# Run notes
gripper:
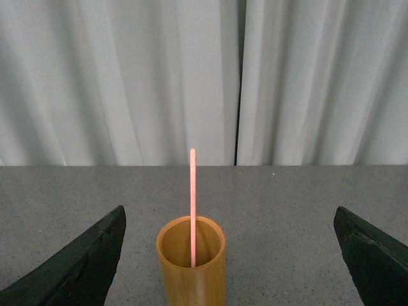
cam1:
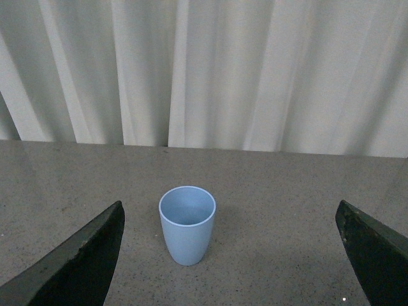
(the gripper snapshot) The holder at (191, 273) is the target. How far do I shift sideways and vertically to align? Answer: left: 2.1 centimeters, down: 16.2 centimeters
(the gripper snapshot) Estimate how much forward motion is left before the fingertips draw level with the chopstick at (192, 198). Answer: 16.9 centimeters
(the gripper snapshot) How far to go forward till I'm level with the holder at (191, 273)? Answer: 8.7 centimeters
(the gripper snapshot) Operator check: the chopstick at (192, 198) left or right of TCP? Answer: left
